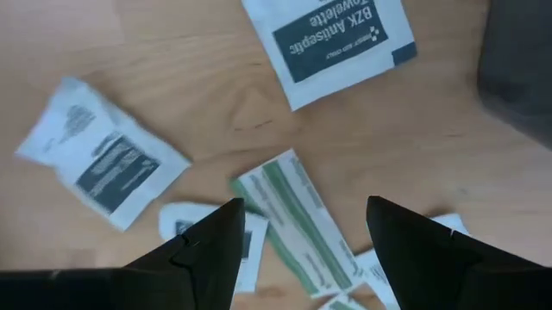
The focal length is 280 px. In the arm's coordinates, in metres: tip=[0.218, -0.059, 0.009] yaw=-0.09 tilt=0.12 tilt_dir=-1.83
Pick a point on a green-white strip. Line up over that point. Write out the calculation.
Green-white strip: pixel (297, 219)
Spot straight below the gripper: (302, 184)
Error right in the image ≈ -0.002 m
Error up in the image ≈ -0.019 m
Image right, in the arm's axes = (cos(yaw), sin(yaw)) = (cos(-0.09), sin(-0.09)) = (0.996, -0.090)
Image up, in the arm's axes = (-sin(yaw), cos(yaw)) = (0.090, 0.996)
Move = error right × image right + error up × image up = -0.002 × (0.996, -0.090) + (-0.019) × (0.090, 0.996) = (-0.004, -0.019) m
Goal = tip + move = (0.218, -0.059) + (-0.004, -0.019) = (0.214, -0.078) m
Length of the move = √((-0.004)² + (-0.019)²) = 0.019 m
Lined up before the move (within 0.02 m)? 0.019 < 0.02, so yes
